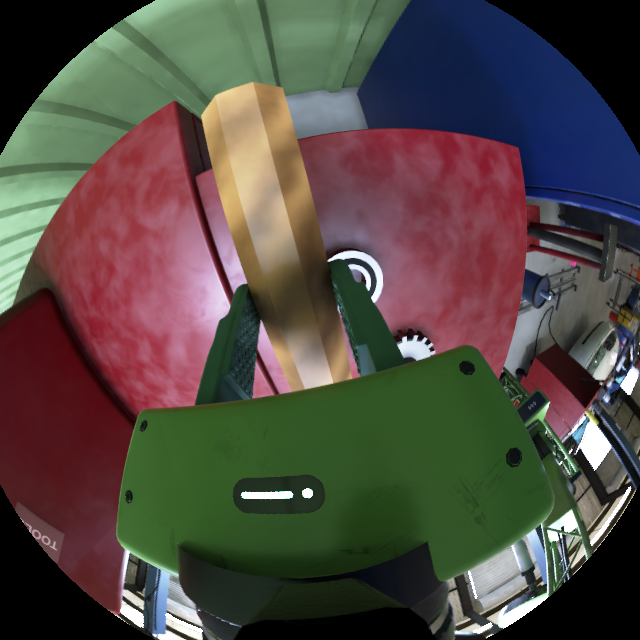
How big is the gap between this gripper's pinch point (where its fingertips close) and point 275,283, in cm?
3.6

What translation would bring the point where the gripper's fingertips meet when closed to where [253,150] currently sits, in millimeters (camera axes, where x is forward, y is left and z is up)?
(-67, 13, 51)

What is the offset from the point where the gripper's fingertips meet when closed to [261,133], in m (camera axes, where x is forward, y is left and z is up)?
(-0.070, 0.009, 0.059)

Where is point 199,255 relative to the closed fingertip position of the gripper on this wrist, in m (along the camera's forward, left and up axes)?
(0.069, 0.118, 0.045)

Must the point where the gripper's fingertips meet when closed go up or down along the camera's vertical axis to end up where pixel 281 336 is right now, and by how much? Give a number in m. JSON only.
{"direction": "down", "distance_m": 0.037}

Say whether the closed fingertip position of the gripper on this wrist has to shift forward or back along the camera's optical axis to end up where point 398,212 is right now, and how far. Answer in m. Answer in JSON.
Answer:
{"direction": "forward", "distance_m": 0.072}

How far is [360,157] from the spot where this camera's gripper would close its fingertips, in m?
0.164

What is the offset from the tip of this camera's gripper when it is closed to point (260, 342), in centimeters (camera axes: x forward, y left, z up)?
(13.8, 6.1, -5.8)

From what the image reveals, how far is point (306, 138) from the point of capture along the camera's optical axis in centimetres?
17.1

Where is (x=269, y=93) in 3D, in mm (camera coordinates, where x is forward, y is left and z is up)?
(65, 26, 115)

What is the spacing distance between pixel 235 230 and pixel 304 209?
3.8 cm

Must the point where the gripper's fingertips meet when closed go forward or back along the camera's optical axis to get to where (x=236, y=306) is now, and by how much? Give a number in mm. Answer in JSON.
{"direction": "back", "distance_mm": 33}

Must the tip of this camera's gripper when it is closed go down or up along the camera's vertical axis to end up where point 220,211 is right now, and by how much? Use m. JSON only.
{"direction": "up", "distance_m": 0.092}

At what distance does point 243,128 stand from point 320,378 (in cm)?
15.1

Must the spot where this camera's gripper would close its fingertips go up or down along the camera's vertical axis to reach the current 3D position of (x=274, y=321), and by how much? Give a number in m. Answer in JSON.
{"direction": "down", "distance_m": 0.029}

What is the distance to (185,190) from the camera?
17.5cm

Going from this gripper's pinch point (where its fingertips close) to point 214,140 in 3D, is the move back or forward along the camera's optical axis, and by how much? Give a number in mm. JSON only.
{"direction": "back", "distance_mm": 67}

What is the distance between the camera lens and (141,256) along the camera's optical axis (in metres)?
0.200

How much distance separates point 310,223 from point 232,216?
0.135 ft

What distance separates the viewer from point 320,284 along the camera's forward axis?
0.386ft
